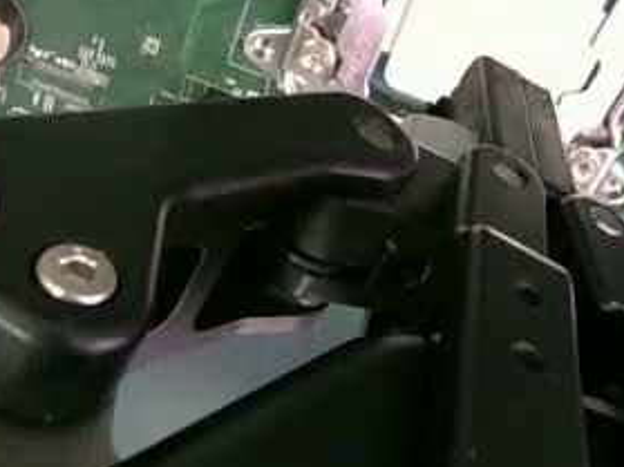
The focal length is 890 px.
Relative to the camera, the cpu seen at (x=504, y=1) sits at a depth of 18.9 centimetres.
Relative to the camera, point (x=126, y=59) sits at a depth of 22.4 centimetres.
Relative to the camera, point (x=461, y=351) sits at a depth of 8.2 centimetres.
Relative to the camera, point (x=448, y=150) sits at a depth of 13.0 centimetres.
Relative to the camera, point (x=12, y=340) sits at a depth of 7.3 centimetres.
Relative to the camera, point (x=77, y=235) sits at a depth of 8.1 centimetres.
